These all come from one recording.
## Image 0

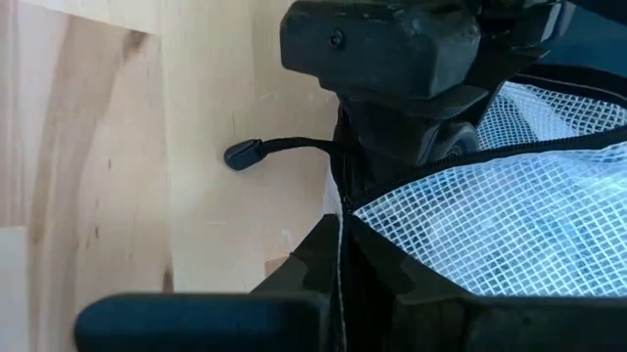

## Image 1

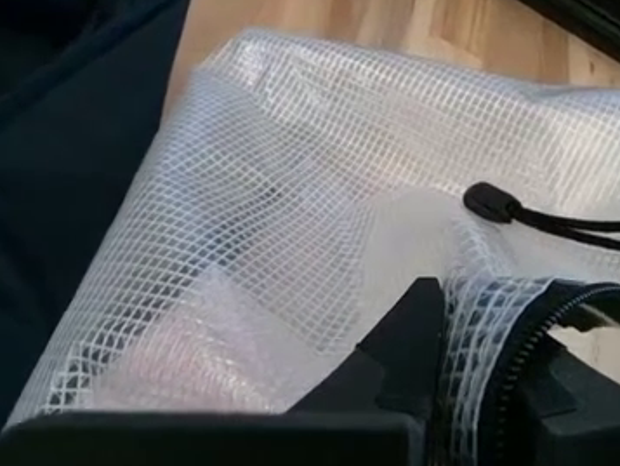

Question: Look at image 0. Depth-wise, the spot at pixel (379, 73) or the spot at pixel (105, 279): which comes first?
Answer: The closer one is the spot at pixel (379, 73).

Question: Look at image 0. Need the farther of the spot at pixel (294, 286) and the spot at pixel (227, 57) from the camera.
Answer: I think the spot at pixel (227, 57).

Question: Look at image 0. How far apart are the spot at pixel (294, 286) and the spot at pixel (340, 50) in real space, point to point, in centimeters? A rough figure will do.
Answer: Around 7 centimeters.

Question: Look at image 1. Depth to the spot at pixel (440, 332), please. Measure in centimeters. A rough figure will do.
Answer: 8 centimeters or so.

